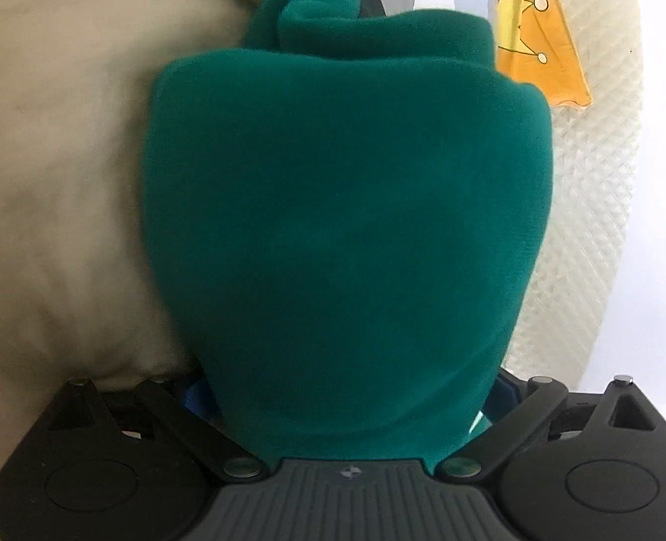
**Question:** Please compute the straight-line distance between the spot at pixel (611, 360) and the spot at pixel (552, 73). (in cm) Reply in plain English.
**Answer:** About 114.3 cm, straight-line.

**Question:** Can you tell how far the spot at pixel (510, 352) is from the camera? (in cm) Reply in plain English.
**Answer:** That's 129.7 cm.

**Question:** Estimate how far from the lens the spot at pixel (606, 32) is. (in cm) Reply in plain English.
**Answer:** Roughly 72.0 cm.

**Question:** How far is the spot at pixel (552, 73) from where the picture was taken? (in cm) Reply in plain English.
**Answer:** I'd say 77.0 cm.

**Question:** Estimate the camera's range to the spot at pixel (559, 357). (in cm) Reply in plain English.
**Answer:** Somewhere near 122.8 cm.

**Question:** If I'm looking through this camera, how far away is the spot at pixel (611, 360)? (in cm) Reply in plain English.
**Answer:** The depth is 118.9 cm.

**Question:** How far does the spot at pixel (575, 286) lie from the point of view of this shot? (in cm) Reply in plain English.
**Answer:** Somewhere near 110.3 cm.

